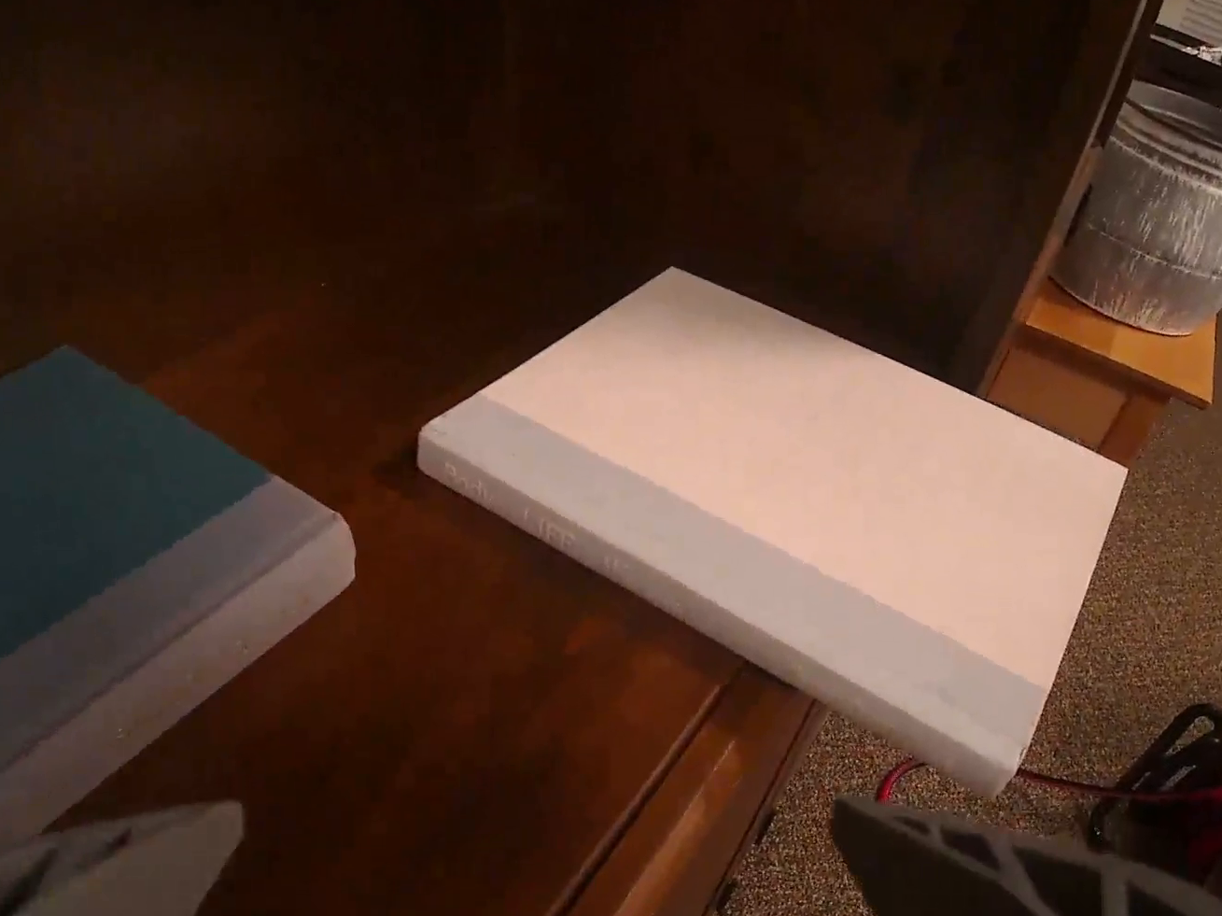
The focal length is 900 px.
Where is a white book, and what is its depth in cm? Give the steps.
Pixel: (878, 536)
Edges: (556, 343), (1067, 639)
Apparent size = √((1067 − 556)² + (639 − 343)²) = 591 px
Real size ≈ 23.5 cm
Depth = focal length × real size ÷ apparent size = 900 × 23.5 ÷ 591 = 35.8 cm
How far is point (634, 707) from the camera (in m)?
0.293
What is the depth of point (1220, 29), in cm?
184.8
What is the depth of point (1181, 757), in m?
1.003
